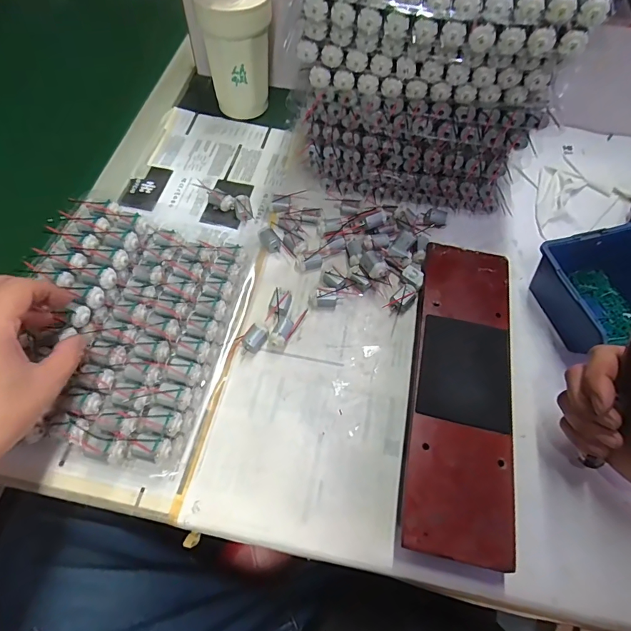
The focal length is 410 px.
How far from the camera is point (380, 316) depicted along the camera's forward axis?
1.384 feet

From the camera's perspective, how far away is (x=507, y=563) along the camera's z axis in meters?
0.295

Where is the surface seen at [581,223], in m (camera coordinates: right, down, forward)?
(0.317, -0.110, 0.486)

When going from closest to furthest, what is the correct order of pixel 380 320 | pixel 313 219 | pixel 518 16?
1. pixel 518 16
2. pixel 380 320
3. pixel 313 219

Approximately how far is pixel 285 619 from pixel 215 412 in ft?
0.729

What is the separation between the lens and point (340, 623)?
38.8 centimetres

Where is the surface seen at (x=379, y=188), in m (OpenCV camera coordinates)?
(0.076, -0.152, 0.486)

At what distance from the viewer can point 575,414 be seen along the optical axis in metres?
0.315

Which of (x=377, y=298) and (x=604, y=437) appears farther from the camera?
(x=377, y=298)

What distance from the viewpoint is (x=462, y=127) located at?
15.39 inches

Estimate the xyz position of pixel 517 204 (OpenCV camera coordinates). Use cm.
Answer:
(24.5, -13.4, 49.4)

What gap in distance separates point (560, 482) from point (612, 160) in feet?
1.423

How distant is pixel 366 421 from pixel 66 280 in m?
0.303

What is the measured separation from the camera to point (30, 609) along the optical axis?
1.274 ft

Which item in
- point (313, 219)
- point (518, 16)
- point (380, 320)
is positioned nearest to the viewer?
point (518, 16)

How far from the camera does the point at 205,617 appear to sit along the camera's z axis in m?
0.406

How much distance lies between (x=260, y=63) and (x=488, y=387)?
46.4cm

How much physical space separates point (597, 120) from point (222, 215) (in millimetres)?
857

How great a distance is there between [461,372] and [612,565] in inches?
7.19

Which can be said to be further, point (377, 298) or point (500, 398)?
point (377, 298)

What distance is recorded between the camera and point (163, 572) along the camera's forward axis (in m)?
0.430

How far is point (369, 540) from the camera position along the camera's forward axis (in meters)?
0.322

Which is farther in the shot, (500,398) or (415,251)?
(415,251)
